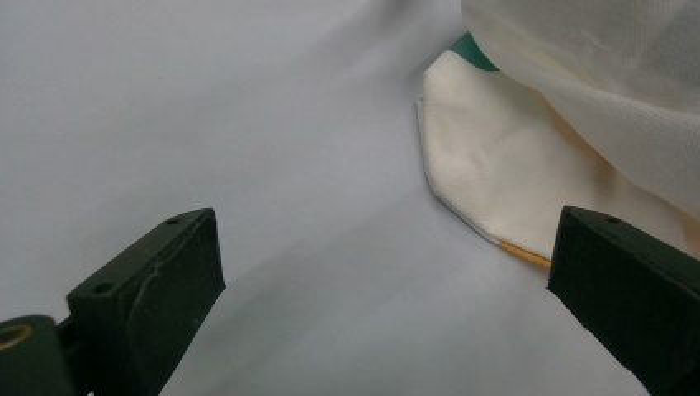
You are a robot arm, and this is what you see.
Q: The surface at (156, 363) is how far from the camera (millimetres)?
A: That's 66 mm.
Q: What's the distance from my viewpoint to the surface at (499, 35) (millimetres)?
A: Close to 139 mm.
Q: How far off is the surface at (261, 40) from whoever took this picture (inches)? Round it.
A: About 6 in from the camera.
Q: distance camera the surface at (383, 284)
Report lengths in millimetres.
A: 133 mm from the camera.
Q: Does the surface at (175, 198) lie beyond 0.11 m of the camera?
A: Yes.
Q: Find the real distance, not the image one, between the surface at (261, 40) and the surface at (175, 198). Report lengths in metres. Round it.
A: I'd say 0.08 m.
